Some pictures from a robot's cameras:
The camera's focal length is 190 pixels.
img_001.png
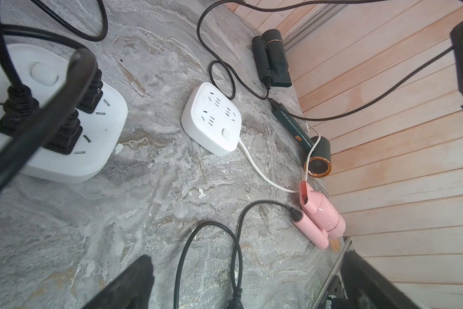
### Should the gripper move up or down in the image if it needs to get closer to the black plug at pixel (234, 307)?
Down

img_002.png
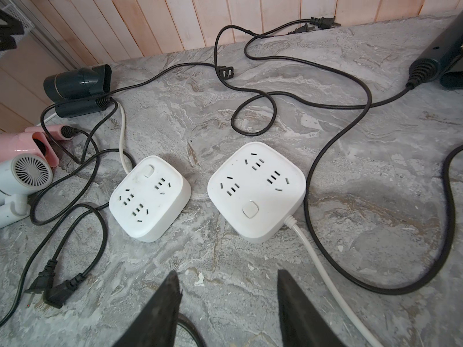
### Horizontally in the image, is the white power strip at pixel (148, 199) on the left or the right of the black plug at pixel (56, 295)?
Right

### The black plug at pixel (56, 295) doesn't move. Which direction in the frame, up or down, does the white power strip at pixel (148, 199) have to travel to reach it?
Down

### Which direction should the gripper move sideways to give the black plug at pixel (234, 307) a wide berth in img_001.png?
Right

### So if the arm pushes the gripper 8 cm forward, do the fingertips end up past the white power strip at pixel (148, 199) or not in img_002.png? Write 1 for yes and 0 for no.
0

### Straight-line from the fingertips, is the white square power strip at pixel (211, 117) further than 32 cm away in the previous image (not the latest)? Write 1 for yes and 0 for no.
0

